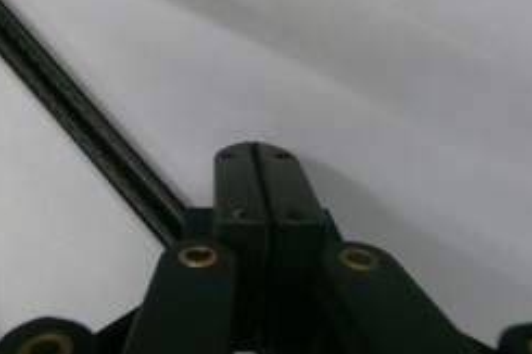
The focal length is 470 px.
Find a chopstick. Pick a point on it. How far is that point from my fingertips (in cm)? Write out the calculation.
Where the fingertips would meet: at (240, 173), depth: about 11.2 cm
Chopstick: at (131, 177), depth: about 11.6 cm
Forward = object depth - fingertip depth = 11.6 - 11.2 = 0.4 cm
Right of the fingertips: about -2.6 cm
Down from the fingertips: about 0.1 cm
Total distance = sqrt(forward^2 + right^2 + down^2) = sqrt(0.4^2 + (-2.6)^2 + 0.1^2) = 2.6 cm
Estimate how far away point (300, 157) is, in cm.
11.5
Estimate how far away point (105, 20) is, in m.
0.131
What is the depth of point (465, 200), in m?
0.107
